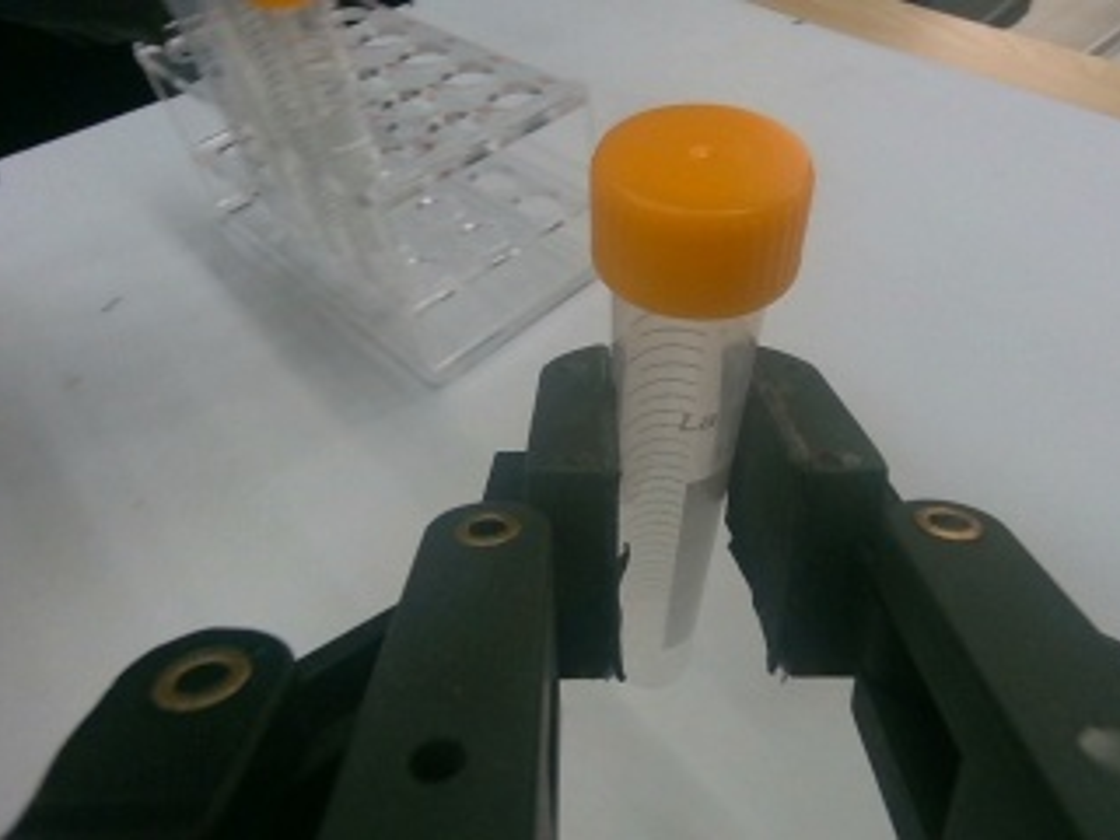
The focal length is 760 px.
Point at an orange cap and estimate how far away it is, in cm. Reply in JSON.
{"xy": [705, 173], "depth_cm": 6.0}
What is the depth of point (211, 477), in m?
0.234
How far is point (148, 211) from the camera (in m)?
0.331
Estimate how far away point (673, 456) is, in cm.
8.1
